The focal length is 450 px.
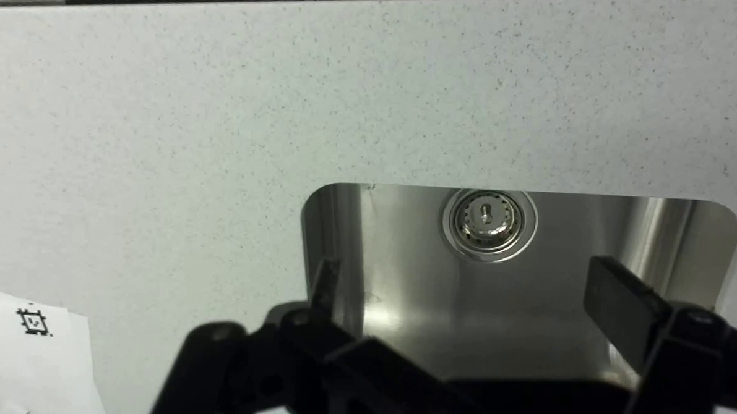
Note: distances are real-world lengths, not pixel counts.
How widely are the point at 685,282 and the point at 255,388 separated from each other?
53.0cm

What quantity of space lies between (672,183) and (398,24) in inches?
9.77

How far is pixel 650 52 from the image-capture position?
0.32 metres

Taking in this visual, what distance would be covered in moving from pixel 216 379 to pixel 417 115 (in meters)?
0.31

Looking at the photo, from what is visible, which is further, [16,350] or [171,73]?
[16,350]

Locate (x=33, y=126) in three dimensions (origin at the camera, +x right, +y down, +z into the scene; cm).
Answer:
(-32.2, -7.8, 44.2)

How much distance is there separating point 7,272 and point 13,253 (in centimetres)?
3.4

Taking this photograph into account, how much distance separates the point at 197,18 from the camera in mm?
370

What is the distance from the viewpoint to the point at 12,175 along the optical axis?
47.2 centimetres

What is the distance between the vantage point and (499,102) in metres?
0.35

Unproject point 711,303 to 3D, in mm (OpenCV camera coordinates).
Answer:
(317, 89, 414)

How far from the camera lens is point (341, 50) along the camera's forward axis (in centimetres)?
35.9

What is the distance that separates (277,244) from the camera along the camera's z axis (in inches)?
17.89

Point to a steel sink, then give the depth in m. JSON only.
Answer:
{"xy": [404, 287], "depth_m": 0.635}

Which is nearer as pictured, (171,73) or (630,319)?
(630,319)

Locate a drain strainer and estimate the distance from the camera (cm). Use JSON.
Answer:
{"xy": [487, 219], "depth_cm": 58.4}

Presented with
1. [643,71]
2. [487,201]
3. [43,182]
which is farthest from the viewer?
[487,201]

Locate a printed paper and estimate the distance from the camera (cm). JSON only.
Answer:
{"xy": [39, 367], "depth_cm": 60.1}

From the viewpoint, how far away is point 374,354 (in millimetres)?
94

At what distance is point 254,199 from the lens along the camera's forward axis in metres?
0.44
